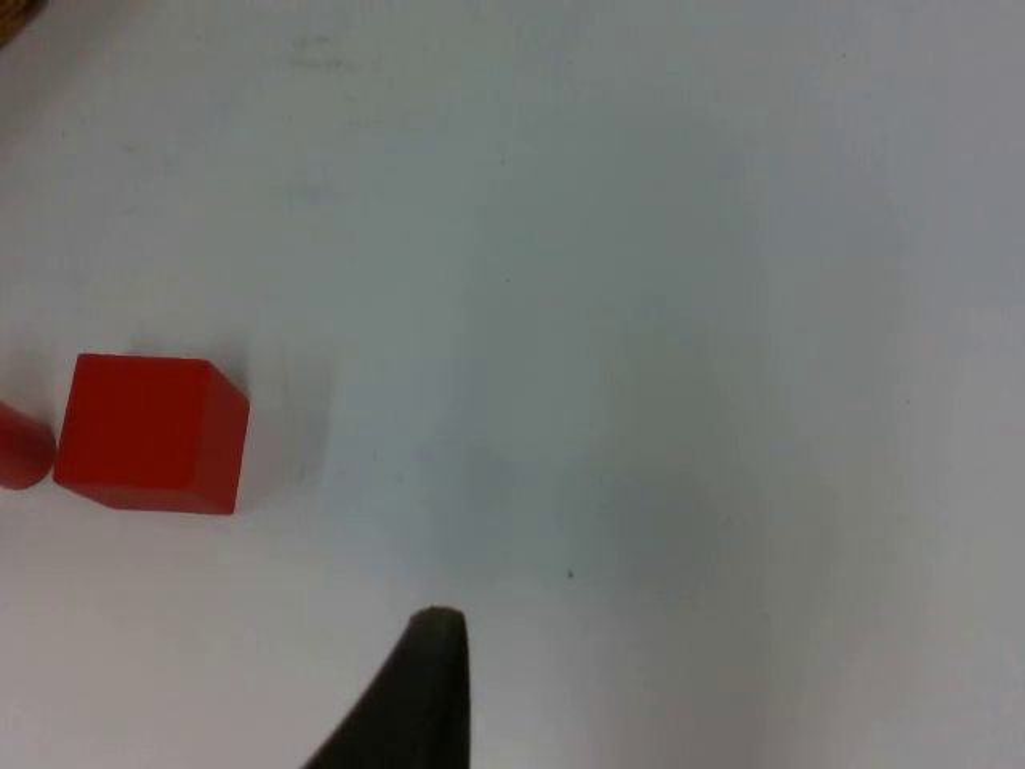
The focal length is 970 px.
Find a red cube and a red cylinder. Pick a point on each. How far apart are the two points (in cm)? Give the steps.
Red cube: pixel (154, 425), depth ≈ 34.0 cm
Red cylinder: pixel (26, 439), depth ≈ 36.9 cm
Difference across the image ≈ 5.8 cm
Depth difference = 36.9 - 34.0 = 2.9 cm
Distance = sqrt(difference across the image^2 + depth difference^2) = sqrt(5.8^2 + 2.9^2) = 6.5 cm
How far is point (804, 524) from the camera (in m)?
0.37
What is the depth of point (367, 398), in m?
0.39
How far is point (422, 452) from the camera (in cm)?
38.4
